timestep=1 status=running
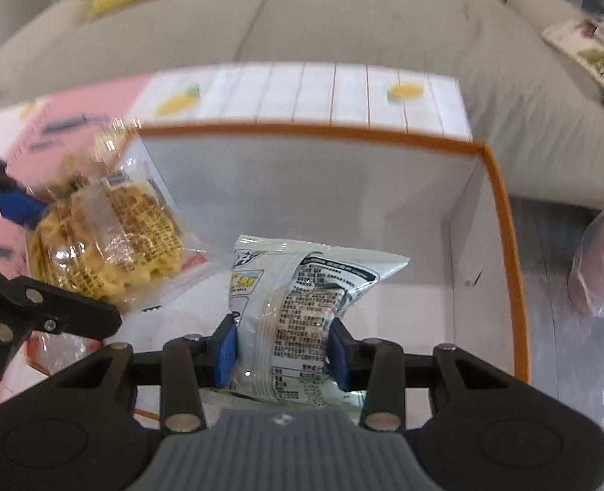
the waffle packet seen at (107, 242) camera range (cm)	13.8
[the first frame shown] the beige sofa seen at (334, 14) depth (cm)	56.7
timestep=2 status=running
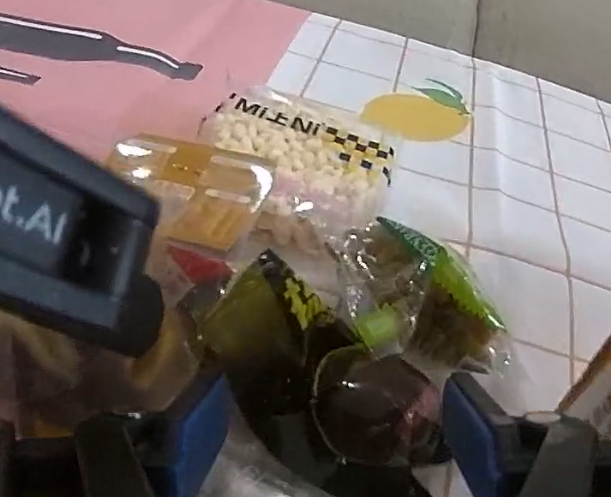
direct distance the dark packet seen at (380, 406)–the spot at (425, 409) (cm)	1.6
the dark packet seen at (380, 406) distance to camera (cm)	17.5
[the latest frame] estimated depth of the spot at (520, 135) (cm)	36.0
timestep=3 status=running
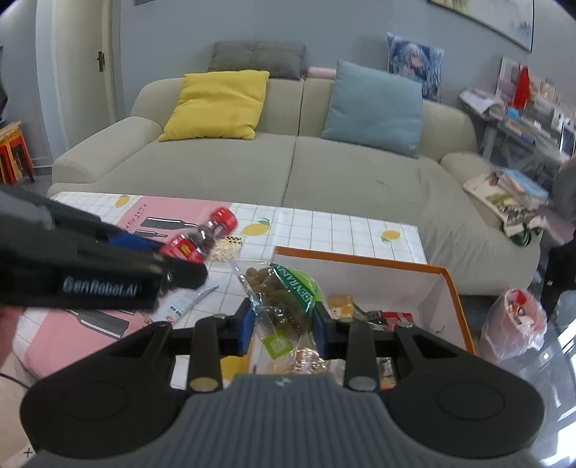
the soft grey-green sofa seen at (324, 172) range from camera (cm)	86.7
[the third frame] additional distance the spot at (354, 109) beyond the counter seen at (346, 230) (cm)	40.8
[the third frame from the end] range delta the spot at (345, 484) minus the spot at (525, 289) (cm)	-63.0
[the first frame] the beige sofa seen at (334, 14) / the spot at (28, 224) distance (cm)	65.7
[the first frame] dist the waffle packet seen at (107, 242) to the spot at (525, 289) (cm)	82.1
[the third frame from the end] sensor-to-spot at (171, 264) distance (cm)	14.9
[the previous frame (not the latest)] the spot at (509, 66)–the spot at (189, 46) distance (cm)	24.4
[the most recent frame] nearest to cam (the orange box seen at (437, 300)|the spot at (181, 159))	orange box seen at (437, 300)
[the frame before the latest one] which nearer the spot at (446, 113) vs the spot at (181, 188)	spot at (181, 188)
